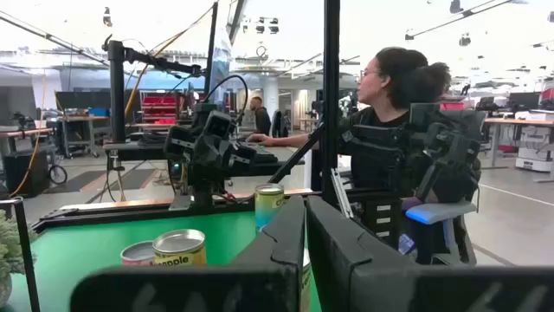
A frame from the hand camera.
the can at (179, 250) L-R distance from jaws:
left 13.4 centimetres
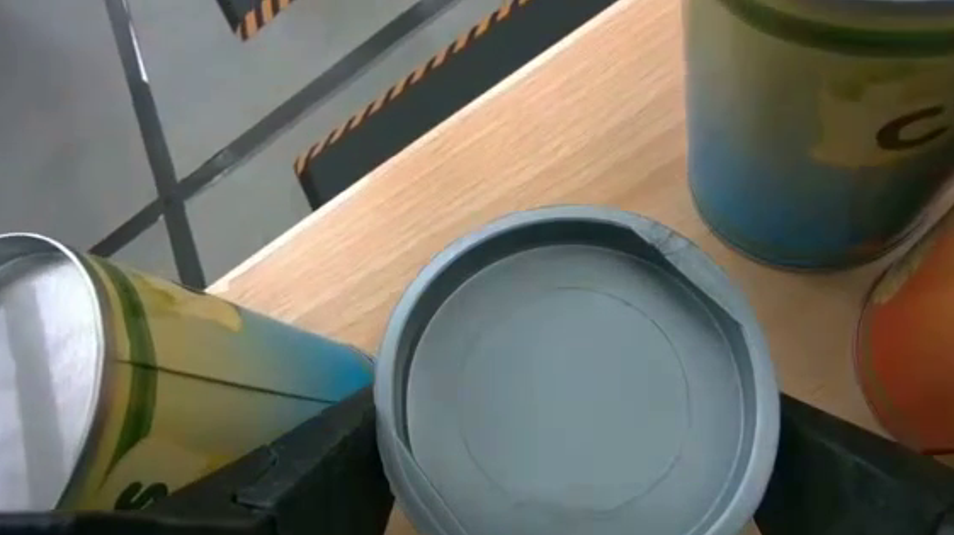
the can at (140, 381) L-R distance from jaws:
left 7.4 centimetres
